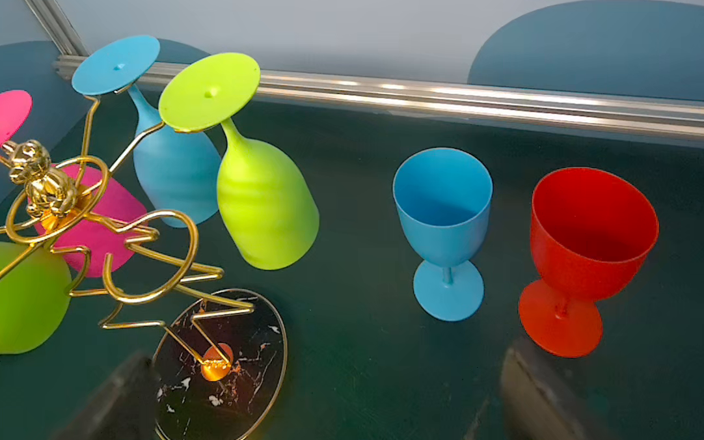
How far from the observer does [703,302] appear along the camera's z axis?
47.3 centimetres

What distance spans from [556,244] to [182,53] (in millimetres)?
677

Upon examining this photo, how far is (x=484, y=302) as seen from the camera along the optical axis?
0.508m

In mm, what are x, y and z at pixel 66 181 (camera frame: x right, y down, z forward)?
(-187, -24, 274)

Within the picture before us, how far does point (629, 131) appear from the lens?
527mm

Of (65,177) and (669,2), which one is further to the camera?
(669,2)

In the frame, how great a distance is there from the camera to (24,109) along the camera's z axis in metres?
0.323

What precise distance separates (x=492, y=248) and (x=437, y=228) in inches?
7.43

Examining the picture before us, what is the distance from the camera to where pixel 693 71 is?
501 millimetres

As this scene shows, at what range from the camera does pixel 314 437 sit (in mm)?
466

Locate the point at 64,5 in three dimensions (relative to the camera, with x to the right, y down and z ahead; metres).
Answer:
(-0.556, -0.382, 0.745)

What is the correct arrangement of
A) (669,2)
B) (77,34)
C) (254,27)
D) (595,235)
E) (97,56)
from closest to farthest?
(97,56), (595,235), (669,2), (254,27), (77,34)

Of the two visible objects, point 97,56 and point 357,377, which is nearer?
point 97,56

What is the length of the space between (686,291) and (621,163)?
6.21 inches

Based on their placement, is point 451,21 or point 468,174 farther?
point 451,21

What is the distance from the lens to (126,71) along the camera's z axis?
33.2 cm

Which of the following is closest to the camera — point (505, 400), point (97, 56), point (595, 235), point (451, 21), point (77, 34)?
point (505, 400)

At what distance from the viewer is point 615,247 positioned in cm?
39.3

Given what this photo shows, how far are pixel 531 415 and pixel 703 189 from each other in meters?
0.587

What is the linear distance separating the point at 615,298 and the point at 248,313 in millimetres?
386

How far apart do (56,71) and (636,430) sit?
1.018 metres

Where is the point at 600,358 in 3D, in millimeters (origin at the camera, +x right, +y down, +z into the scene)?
(230, 113, 464)

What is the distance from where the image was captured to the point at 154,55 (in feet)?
1.104
